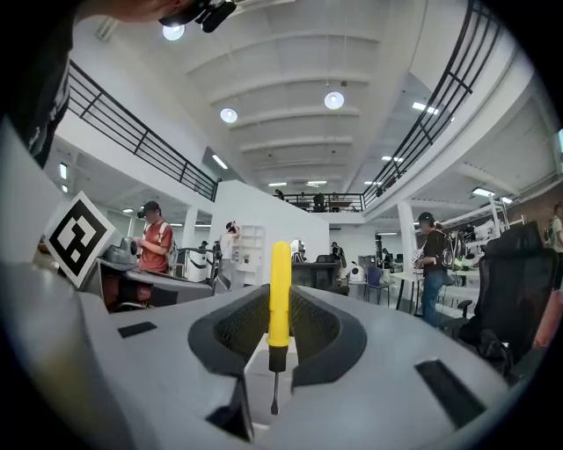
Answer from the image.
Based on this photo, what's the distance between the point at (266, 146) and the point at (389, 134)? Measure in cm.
Roughly 472.8 centimeters
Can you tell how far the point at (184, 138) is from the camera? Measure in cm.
Roughly 314.5 centimeters
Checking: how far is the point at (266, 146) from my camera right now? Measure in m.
Roughly 5.351 meters
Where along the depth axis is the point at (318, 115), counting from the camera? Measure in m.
Roughly 3.931 meters
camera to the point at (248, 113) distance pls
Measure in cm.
Roughly 396.6 centimeters
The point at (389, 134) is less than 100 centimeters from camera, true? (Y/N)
N
